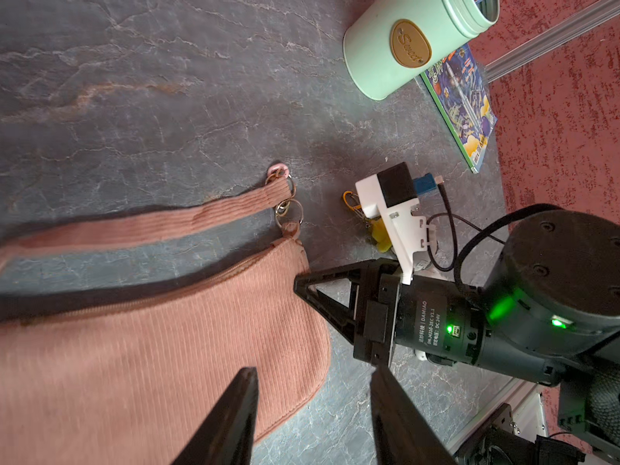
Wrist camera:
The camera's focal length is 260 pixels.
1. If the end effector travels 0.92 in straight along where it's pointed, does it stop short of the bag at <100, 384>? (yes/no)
Yes.
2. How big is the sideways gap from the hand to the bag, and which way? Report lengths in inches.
5.7 in to the left.
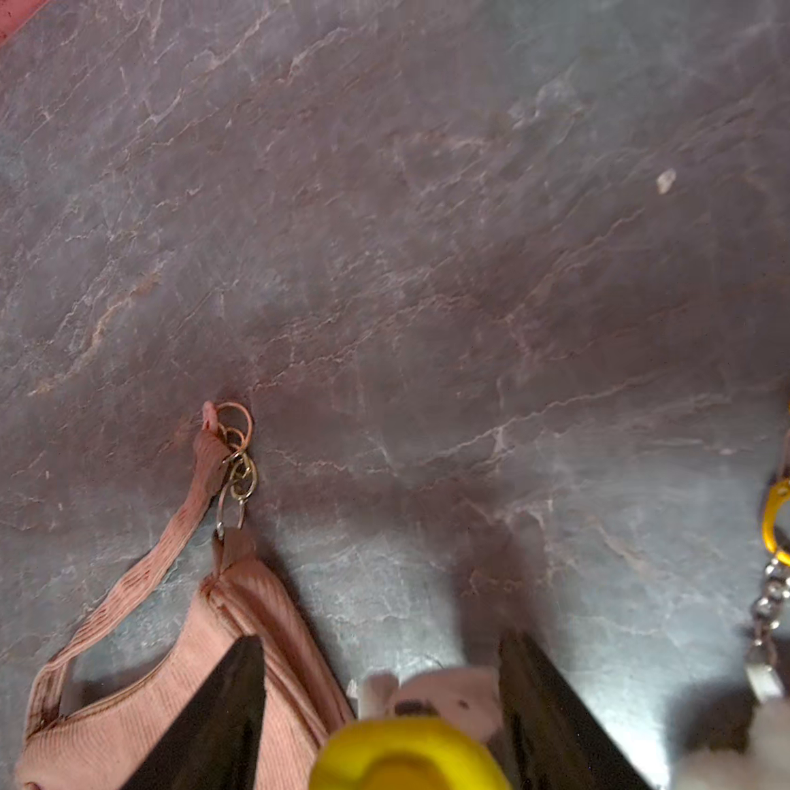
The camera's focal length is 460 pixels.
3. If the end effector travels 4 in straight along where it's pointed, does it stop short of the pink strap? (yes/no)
Yes.
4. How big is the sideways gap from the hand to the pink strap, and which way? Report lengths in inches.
5.7 in to the left.
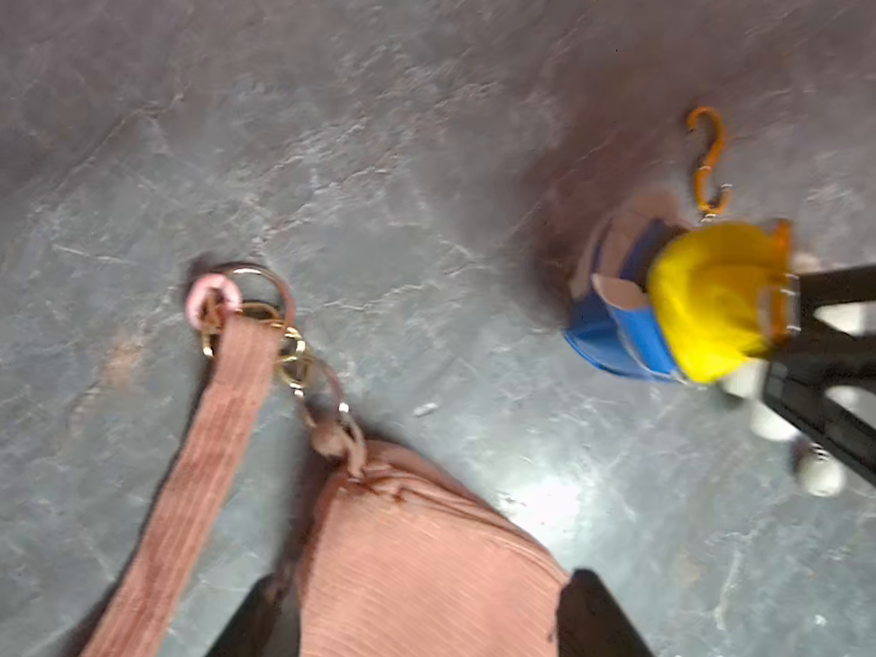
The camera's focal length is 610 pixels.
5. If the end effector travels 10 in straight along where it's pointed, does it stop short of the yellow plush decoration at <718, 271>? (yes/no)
No.
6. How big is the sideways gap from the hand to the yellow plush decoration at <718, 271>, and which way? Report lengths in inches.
4.0 in to the right.
